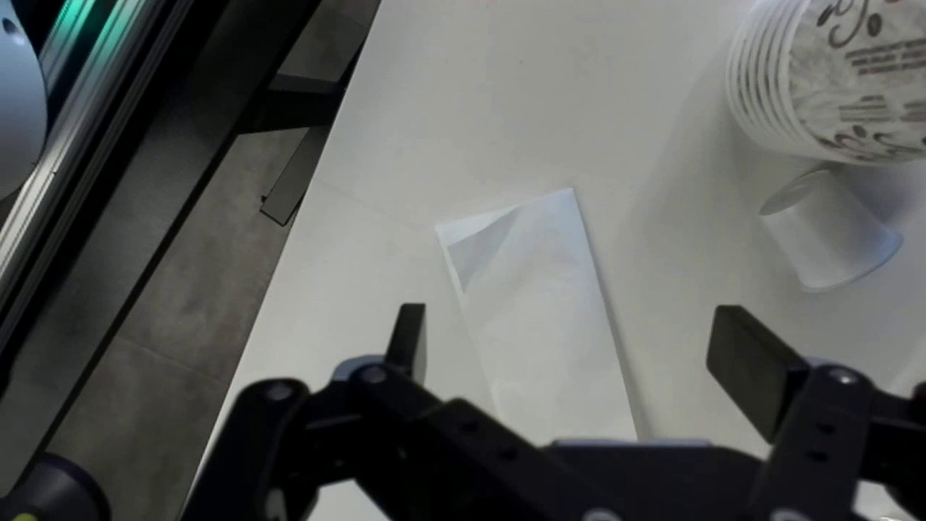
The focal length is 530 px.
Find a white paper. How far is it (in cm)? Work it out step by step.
Pixel: (516, 248)
Opposite edges: (476, 348), (606, 312)
Size in the image = sqrt((606 - 476)^2 + (348 - 312)^2) = 135 px
True size ≈ 8.1 cm
Depth = focal length * true size / size in the image = 530 * 8.1 / 135 = 31.8 cm
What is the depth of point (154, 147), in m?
0.342
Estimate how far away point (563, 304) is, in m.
0.316
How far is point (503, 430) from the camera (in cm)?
9.1
